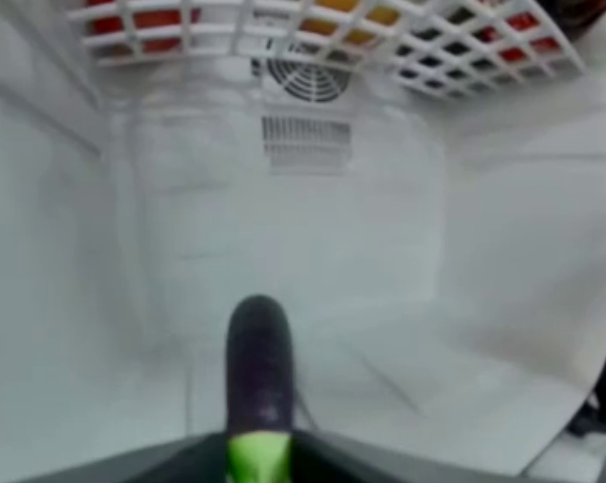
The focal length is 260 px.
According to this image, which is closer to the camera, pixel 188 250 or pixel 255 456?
pixel 255 456

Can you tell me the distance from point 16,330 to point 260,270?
0.606 feet

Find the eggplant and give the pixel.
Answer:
[259, 384]

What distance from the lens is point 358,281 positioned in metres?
0.268

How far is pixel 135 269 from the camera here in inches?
7.08

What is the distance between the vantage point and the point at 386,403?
14.8cm

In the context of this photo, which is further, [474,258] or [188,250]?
[474,258]

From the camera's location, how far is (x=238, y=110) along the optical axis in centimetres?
21.3

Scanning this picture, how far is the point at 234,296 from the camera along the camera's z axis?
8.61 inches

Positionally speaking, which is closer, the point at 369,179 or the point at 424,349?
the point at 424,349

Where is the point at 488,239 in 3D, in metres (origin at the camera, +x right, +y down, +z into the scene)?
(0.195, -0.010, 0.258)

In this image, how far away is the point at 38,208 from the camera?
7.8 centimetres

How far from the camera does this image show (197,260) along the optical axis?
0.670 feet

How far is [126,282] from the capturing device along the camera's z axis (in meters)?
0.171

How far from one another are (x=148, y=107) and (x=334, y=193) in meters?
0.176

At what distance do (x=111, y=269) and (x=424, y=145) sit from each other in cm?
32.5

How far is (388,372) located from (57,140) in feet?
0.837

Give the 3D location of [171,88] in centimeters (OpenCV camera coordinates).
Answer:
(-10.0, -13.0, 18.9)
